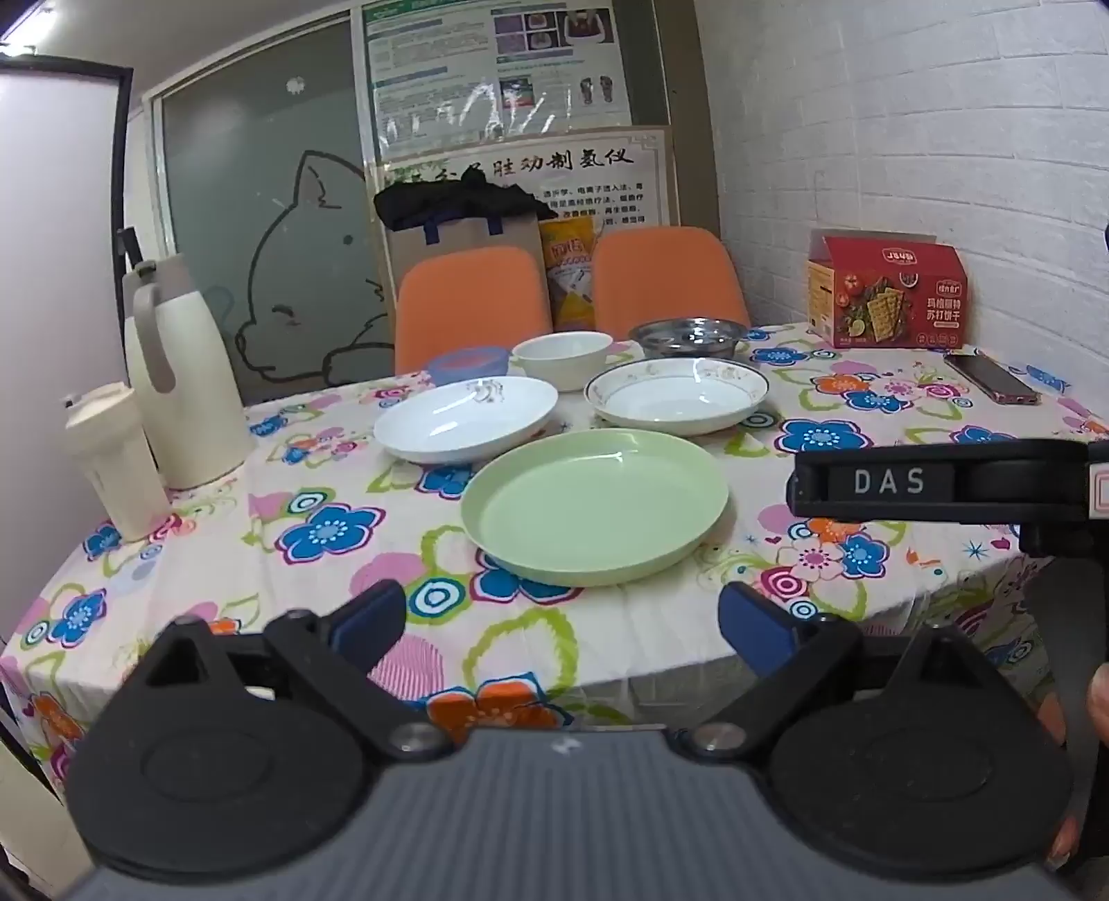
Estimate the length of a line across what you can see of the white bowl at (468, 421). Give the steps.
Real size: about 17.0 cm
Opposite edges: (375, 439), (554, 405)
Size in pixels = sqrt((554 - 375)^2 + (439 - 405)^2) = 182 px
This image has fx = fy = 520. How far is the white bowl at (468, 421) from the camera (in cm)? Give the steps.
Distance from the camera = focal length * real size / size in pixels = 520 * 17.0 / 182 = 48.6 cm
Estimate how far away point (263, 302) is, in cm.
150.3
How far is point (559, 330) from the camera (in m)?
1.456
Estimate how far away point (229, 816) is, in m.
0.037
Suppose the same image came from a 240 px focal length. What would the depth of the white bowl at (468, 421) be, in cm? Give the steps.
Distance from the camera = focal length * real size / size in pixels = 240 * 17.0 / 182 = 22.4 cm
